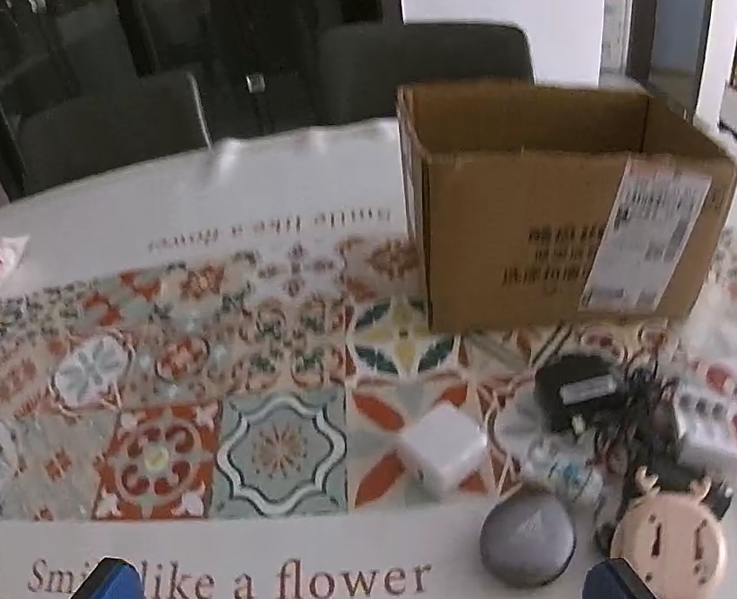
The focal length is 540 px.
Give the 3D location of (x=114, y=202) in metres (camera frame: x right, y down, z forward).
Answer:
(-0.347, -0.147, 0.678)

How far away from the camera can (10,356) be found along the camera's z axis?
462mm

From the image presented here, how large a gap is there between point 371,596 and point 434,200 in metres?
0.239

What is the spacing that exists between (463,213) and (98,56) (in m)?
1.690

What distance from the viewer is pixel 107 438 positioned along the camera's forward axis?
0.369 m

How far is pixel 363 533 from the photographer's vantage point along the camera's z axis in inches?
11.61

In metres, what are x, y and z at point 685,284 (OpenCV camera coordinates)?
(0.251, -0.023, 0.375)

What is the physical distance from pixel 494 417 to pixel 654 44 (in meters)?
3.851

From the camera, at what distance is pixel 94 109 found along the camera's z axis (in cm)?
78.1

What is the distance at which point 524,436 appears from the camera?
33.6cm

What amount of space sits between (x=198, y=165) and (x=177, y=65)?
1.066 m

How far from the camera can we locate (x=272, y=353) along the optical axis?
16.38 inches

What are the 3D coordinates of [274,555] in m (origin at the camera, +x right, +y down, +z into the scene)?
(-0.057, 0.150, 0.288)

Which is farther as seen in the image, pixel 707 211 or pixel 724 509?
pixel 707 211

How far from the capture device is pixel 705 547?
226 mm

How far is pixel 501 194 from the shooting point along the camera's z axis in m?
0.325

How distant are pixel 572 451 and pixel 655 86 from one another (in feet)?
12.112

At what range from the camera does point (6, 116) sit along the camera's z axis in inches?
61.95

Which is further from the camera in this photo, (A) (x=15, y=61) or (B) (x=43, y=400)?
(A) (x=15, y=61)

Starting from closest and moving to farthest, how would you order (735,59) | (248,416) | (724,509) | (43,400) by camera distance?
(724,509) < (248,416) < (43,400) < (735,59)

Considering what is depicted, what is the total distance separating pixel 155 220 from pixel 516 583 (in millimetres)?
559

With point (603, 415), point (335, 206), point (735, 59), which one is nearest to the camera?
point (603, 415)

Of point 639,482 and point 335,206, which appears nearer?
point 639,482
